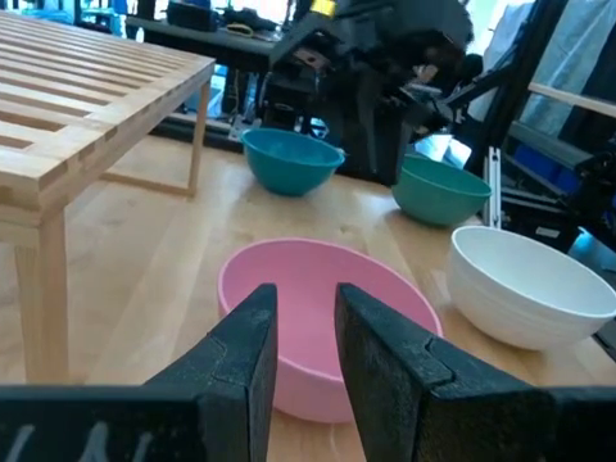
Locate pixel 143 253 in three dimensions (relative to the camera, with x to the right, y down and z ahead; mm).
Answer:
(-159, 22, 387)

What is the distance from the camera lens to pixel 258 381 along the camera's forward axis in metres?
0.07

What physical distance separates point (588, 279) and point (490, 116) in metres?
0.39

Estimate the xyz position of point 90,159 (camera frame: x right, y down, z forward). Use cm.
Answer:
(-8.7, -2.8, 15.8)

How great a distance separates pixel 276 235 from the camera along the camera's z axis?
0.49 meters

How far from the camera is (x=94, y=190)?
18.50 inches

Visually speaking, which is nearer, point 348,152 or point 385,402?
point 385,402

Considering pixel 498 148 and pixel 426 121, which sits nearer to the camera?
pixel 426 121

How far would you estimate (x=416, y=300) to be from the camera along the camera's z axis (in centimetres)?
30.5

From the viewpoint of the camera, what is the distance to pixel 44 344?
0.15 meters

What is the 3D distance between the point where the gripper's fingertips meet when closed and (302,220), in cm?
43.6

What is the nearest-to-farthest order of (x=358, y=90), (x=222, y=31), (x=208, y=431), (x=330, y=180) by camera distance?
(x=208, y=431) < (x=358, y=90) < (x=330, y=180) < (x=222, y=31)

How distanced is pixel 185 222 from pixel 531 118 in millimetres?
3835

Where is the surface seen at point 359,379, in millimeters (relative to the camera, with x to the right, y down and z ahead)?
(10, 30, 85)

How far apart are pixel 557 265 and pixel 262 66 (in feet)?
2.81

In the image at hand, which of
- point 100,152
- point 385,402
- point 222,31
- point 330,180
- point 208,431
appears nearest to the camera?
point 208,431

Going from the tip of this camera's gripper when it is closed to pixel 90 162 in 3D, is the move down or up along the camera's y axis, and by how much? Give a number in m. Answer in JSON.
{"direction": "up", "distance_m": 0.048}

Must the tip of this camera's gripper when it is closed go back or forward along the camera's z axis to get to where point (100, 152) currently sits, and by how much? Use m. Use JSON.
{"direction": "forward", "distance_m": 0.056}

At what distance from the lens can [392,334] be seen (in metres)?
0.08

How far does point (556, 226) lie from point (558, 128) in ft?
10.20

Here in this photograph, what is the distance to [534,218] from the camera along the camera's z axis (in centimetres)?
80.9

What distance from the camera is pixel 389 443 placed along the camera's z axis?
7.2 centimetres

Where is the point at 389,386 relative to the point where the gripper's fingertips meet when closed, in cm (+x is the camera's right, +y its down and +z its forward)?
(1.3, 0.6, -3.9)

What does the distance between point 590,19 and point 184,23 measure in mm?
3620

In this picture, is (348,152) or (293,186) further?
(293,186)

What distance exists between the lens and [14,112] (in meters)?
0.16

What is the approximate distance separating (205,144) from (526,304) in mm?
540
